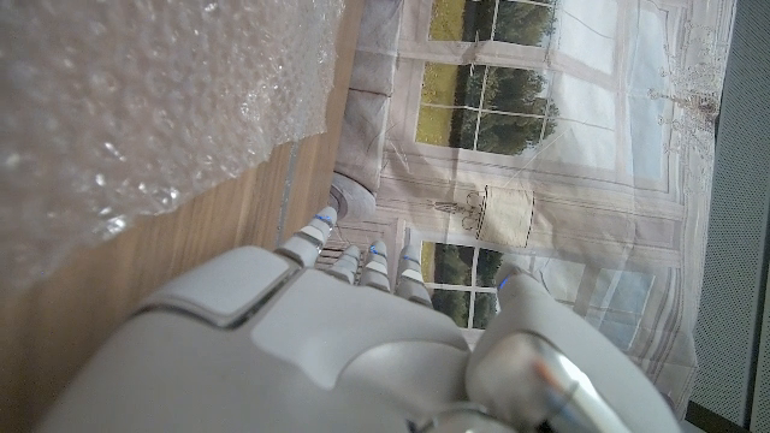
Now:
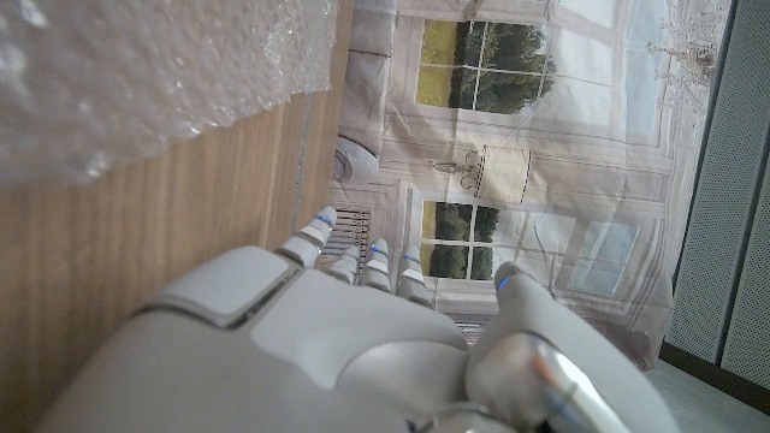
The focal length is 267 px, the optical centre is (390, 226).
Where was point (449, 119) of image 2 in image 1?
[449, 159]
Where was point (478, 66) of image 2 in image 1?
[479, 107]
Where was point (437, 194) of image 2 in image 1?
[436, 234]
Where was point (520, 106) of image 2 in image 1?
[522, 147]
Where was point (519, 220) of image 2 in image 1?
[524, 265]
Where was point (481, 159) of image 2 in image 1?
[483, 200]
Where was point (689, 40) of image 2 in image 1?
[690, 88]
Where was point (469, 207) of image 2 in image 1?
[471, 249]
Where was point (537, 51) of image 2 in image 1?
[538, 94]
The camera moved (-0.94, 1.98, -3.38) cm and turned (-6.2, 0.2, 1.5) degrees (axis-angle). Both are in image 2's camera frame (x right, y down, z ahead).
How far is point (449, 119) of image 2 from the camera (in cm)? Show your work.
Same point in image 1: (449, 159)
Lens distortion: small, but non-square pixels can throw off triangulation
Depth by eye ≈ 57.2 cm
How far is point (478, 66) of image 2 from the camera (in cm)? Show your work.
Same point in image 1: (479, 107)
Lens distortion: small, but non-square pixels can throw off triangulation
Depth by eye ≈ 55.2 cm
